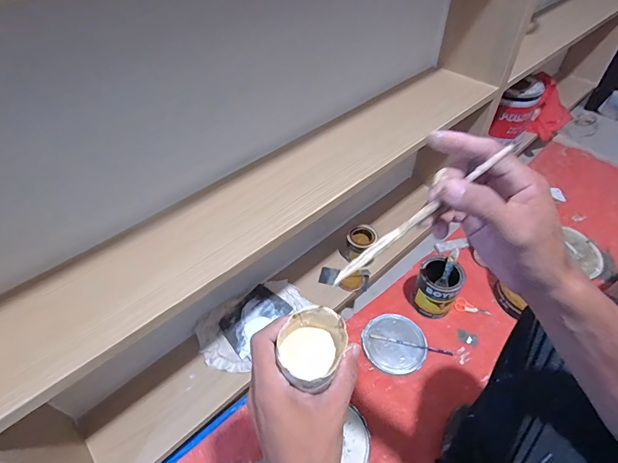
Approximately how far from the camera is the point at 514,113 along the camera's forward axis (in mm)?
1030

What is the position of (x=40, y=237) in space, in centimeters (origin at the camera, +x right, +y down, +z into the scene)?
(-42.0, 1.0, 58.3)

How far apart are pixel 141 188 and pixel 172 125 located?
0.13 meters

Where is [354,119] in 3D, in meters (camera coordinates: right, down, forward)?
(0.103, -0.253, 0.821)

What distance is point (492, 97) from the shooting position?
2.558 feet

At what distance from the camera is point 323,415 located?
29.5 centimetres

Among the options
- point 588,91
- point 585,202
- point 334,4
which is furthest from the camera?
point 588,91

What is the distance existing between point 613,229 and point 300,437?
130.2 cm

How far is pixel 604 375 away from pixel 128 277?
552 millimetres

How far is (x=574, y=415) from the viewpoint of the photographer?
0.42 meters

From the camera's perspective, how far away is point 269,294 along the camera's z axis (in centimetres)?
78.4

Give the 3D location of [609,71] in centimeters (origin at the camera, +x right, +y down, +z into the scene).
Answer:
(125.9, -67.1, 149.1)

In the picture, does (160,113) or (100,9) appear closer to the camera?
(100,9)

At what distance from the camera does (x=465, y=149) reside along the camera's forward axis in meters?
0.27

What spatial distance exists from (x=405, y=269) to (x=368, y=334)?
23.2 cm

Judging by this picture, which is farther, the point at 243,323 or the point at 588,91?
the point at 588,91

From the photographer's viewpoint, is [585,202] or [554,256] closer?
[554,256]

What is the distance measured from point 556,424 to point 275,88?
27.82 inches

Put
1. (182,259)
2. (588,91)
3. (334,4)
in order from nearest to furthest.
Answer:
(182,259) → (334,4) → (588,91)

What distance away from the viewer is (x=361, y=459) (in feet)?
2.33

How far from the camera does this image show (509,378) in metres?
0.47

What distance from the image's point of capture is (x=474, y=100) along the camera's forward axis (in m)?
0.74

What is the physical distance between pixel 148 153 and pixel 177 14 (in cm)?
24.1
